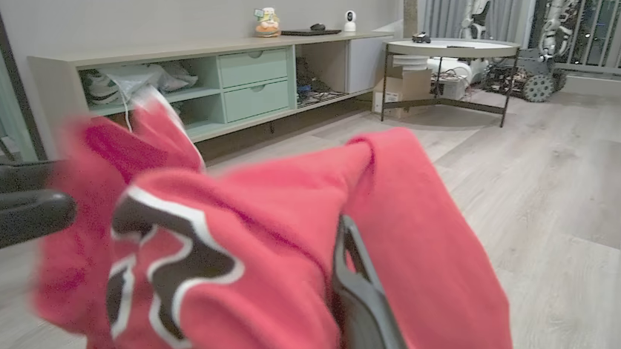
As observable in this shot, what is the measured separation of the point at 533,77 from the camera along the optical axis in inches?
108.25

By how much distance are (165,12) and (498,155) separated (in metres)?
1.720

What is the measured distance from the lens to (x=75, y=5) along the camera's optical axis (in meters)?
1.474

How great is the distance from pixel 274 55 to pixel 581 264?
147.8 centimetres

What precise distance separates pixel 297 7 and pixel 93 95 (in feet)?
4.525

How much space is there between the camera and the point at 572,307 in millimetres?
855

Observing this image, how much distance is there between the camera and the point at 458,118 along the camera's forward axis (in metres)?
2.338

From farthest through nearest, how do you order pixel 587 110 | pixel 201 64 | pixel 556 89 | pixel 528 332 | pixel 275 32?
pixel 556 89
pixel 587 110
pixel 275 32
pixel 201 64
pixel 528 332

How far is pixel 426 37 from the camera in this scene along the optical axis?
2.410m

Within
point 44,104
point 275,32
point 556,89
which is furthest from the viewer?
point 556,89

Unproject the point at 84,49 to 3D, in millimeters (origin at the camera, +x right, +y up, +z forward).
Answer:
(-918, 511, 1516)

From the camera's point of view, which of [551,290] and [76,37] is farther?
[76,37]

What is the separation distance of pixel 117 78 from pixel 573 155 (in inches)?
79.37

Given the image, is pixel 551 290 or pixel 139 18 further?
pixel 139 18

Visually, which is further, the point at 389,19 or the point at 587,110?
the point at 389,19

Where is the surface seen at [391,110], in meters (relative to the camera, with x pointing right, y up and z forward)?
(0.534, 0.422, 2.408)

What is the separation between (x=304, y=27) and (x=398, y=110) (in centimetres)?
80.7

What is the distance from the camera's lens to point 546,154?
5.757 ft

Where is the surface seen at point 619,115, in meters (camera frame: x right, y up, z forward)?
(2.063, 0.390, 2.367)

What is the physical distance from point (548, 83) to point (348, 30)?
5.290 ft

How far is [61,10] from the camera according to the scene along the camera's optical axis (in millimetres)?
1447

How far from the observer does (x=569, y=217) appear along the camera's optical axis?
1219mm

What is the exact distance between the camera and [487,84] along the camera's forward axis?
3141 mm
